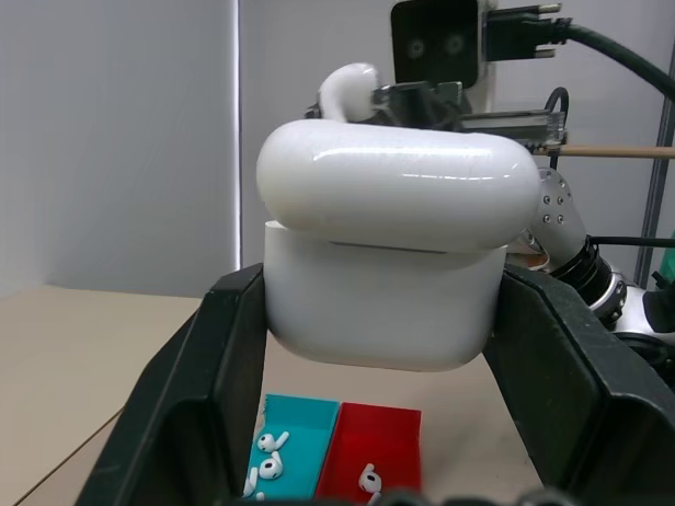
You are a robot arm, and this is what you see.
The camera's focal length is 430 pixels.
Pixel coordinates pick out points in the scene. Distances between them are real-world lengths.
> Find the distance between point (132, 407) and point (412, 272). Roughly is fine.
5 cm.
> Distance of point (476, 179) from the lens? Roughly is fine.
7 cm.
> distance from point (476, 153) to point (400, 434)? Roughly is fine.
35 cm.
